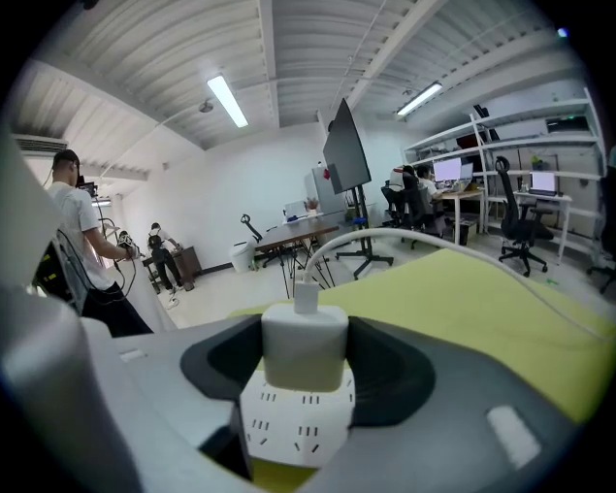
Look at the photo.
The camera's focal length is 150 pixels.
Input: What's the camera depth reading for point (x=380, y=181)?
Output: Roughly 2.93 m
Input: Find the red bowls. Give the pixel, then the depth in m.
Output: Not found
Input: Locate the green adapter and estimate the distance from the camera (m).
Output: Can't see any green adapter
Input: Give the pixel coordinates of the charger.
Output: (x=303, y=345)
